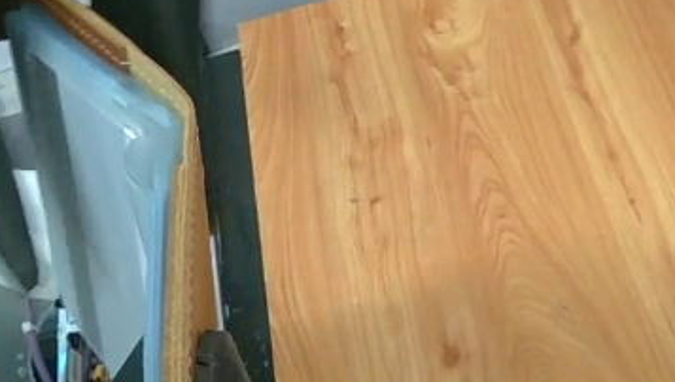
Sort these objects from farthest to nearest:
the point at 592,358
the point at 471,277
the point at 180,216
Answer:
the point at 471,277
the point at 592,358
the point at 180,216

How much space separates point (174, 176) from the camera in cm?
10.7

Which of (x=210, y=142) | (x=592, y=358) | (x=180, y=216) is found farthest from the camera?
(x=210, y=142)

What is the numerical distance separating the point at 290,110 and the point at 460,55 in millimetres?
138

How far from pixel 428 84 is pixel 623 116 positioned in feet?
0.459

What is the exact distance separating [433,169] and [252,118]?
0.517 feet

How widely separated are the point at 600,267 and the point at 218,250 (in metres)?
0.264

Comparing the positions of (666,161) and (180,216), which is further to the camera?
(666,161)

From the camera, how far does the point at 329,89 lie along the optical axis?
0.665 m

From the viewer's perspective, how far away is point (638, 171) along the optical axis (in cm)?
57.2

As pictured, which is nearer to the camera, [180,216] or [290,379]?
[180,216]

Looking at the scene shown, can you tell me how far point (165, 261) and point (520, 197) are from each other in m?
0.496

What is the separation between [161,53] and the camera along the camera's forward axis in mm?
182

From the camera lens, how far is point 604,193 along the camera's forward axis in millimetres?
568

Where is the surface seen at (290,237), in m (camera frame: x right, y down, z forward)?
(-0.036, 0.034, 0.595)

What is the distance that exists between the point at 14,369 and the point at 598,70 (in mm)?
481

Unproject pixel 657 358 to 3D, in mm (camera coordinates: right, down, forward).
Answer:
(185, 99, 500)

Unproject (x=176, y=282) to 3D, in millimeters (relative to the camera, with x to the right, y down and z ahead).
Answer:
(-20, 11, 100)

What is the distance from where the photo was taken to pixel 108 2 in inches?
7.84

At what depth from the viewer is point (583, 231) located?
0.555 meters

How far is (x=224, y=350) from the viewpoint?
0.419 feet

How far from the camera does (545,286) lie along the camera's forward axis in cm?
53.8
